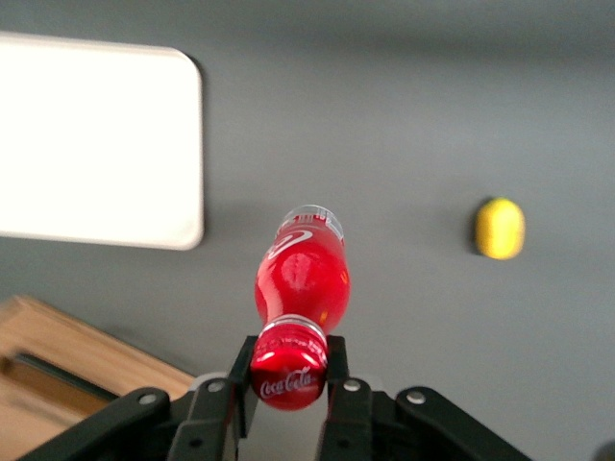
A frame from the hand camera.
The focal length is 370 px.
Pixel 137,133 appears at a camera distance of 49.4 cm.
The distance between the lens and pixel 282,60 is 46.6 cm.
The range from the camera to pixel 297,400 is 12.4 cm.
